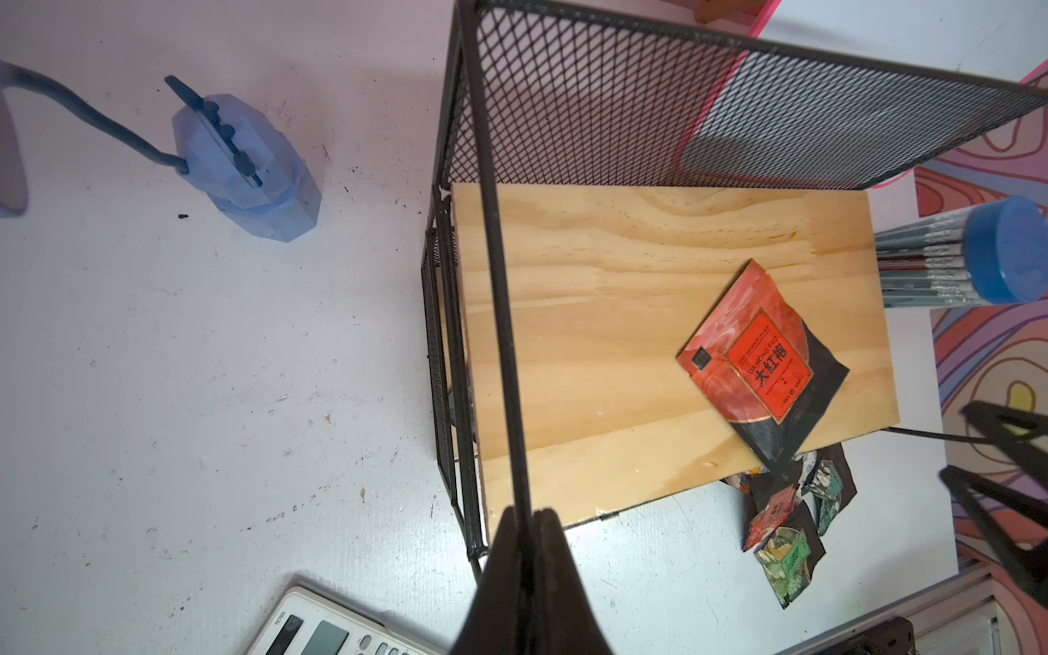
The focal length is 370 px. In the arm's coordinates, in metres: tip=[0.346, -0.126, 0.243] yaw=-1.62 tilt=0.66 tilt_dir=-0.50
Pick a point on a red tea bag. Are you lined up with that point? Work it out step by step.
Red tea bag: pixel (766, 371)
Where the gripper would land if lowered straight down: (466, 454)
Error right in the image ~ 0.164 m
Error up in the image ~ 0.036 m
Image right, in the arm's axes = (cos(yaw), sin(yaw)) = (cos(-1.62), sin(-1.62)) = (-0.049, -0.999)
Image up, in the arm's axes = (-sin(yaw), cos(yaw)) = (0.999, -0.049)
Move = error right * image right + error up * image up = 0.164 * (-0.049, -0.999) + 0.036 * (0.999, -0.049) = (0.028, -0.166) m
Goal = tip + move = (0.346, -0.126) + (0.028, -0.166) = (0.374, -0.292) m
Distance to move = sqrt(0.028**2 + (-0.166)**2) = 0.168 m
Lined up (within 0.02 m)? 0.168 >= 0.02, so no
